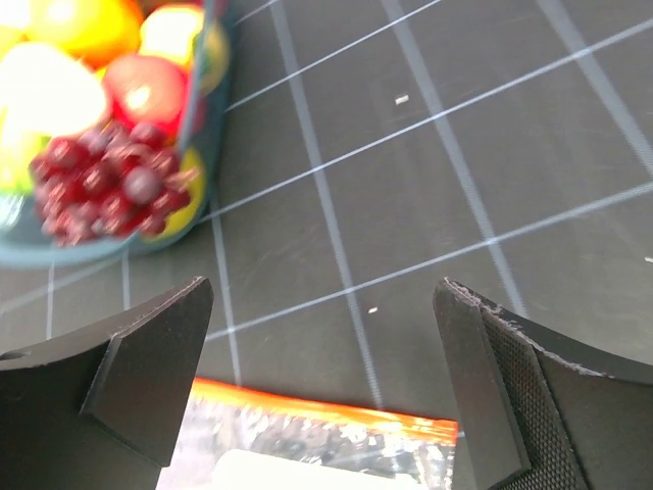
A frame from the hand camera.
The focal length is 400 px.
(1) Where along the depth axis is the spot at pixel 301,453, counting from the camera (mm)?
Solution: approximately 272 millimetres
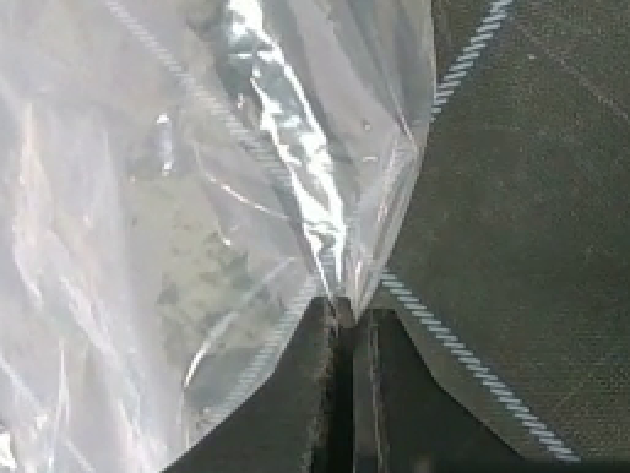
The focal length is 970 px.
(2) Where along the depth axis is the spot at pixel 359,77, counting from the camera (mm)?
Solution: approximately 175 millimetres
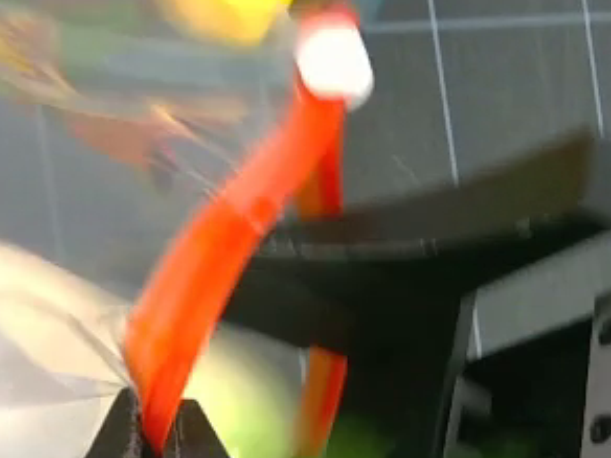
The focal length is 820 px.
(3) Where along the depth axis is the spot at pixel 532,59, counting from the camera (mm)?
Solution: approximately 482 millimetres
